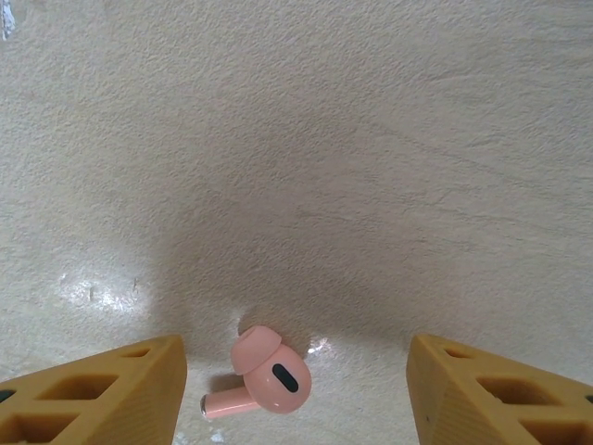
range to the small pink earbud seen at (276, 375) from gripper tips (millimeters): 9
